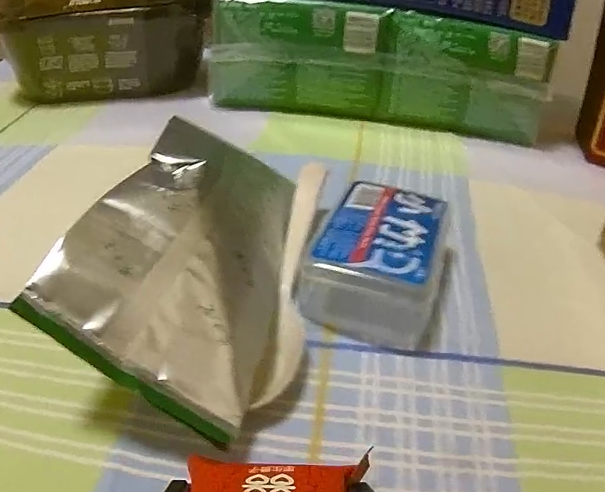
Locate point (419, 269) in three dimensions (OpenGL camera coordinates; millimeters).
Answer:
(43, -8, -206)

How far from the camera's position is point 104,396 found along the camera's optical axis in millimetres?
180

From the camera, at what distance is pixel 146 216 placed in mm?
179

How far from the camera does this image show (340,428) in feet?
0.58

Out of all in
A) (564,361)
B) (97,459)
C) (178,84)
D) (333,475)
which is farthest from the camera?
(178,84)

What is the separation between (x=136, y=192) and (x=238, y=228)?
1.63 inches

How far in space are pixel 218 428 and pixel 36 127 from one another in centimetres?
32.2

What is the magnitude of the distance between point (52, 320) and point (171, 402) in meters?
0.04

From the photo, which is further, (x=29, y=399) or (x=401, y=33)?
(x=401, y=33)

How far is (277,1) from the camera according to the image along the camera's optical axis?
36.6 cm

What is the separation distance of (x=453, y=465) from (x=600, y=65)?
1.184 feet

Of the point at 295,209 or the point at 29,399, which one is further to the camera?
the point at 295,209

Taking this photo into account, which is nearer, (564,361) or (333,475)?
(333,475)

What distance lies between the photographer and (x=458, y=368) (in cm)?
20.4

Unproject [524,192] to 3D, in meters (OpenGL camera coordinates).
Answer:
(0.139, 0.038, -0.336)

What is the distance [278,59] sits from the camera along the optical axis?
1.261ft

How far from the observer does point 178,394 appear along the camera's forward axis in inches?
5.98

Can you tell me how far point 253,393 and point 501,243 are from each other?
16.8 cm

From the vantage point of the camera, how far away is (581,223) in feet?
1.02

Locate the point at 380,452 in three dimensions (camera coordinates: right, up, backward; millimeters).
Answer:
(26, -65, -169)

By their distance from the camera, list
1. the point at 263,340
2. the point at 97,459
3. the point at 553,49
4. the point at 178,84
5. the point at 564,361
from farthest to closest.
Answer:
1. the point at 178,84
2. the point at 553,49
3. the point at 564,361
4. the point at 263,340
5. the point at 97,459

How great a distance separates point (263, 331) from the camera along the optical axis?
0.626ft

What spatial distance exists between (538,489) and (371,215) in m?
0.13
